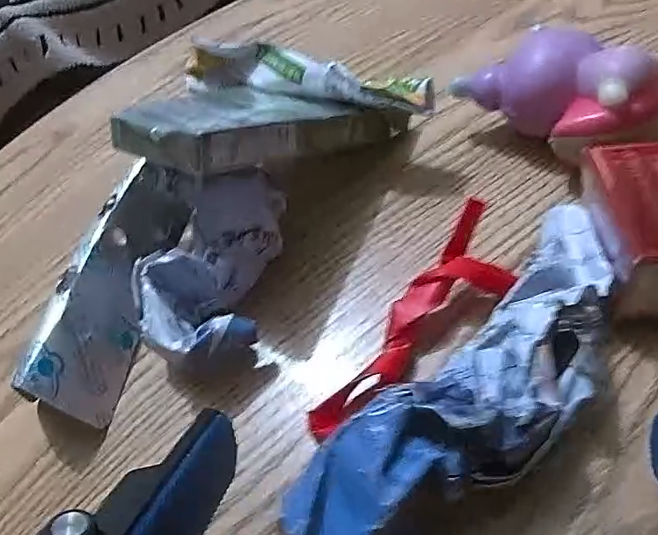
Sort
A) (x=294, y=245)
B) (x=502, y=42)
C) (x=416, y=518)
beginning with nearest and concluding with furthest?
(x=416, y=518)
(x=294, y=245)
(x=502, y=42)

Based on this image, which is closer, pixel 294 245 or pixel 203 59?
pixel 294 245

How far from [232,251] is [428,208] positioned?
0.070 metres

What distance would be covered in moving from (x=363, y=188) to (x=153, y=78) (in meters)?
0.183

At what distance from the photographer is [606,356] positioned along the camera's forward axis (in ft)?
0.446

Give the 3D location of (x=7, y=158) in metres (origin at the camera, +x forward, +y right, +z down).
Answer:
(0.301, -0.212, -0.067)

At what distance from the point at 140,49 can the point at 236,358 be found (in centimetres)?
68.5

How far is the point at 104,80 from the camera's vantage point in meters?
0.328

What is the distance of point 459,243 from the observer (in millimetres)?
165

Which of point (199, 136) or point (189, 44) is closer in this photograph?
point (199, 136)

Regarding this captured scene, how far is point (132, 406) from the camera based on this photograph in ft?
0.542

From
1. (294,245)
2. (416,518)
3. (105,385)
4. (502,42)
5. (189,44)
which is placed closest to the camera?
(416,518)

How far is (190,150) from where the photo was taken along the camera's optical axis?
5.72 inches

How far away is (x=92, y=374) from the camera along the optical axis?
161 mm

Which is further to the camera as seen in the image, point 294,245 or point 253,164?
point 294,245

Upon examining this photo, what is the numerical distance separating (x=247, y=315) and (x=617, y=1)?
0.907ft

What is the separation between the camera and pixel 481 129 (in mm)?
209

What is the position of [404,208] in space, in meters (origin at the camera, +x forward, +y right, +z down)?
(0.190, 0.026, -0.021)

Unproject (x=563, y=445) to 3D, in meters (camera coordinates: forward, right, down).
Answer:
(0.124, 0.058, 0.046)

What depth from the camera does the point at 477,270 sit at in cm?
15.2

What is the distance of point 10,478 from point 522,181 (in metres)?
0.215

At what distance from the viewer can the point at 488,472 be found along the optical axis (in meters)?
0.112

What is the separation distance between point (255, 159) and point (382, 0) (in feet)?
0.676
